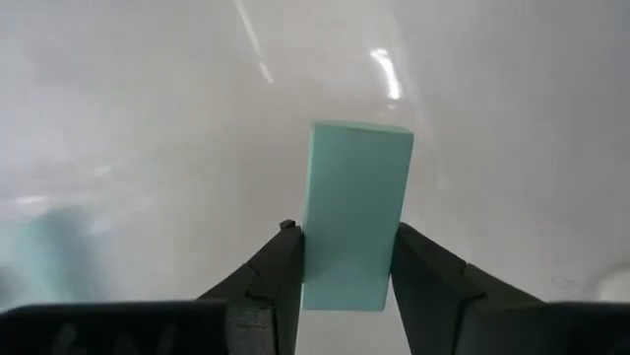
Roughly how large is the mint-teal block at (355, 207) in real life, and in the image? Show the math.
Real size ≈ 5.9 cm
Endpoints: (347, 310), (363, 123)
Size in pixels = sqrt((363 - 347)^2 + (310 - 123)^2) = 188 px
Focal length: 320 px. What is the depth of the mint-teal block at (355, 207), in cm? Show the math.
Distance from the camera = focal length * real size / size in pixels = 320 * 5.9 / 188 = 10.0 cm
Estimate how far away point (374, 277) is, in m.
0.099
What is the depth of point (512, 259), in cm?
19.5
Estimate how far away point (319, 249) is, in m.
0.098
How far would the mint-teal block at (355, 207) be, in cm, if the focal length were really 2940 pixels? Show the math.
Distance from the camera = focal length * real size / size in pixels = 2940 * 5.9 / 188 = 92.3 cm
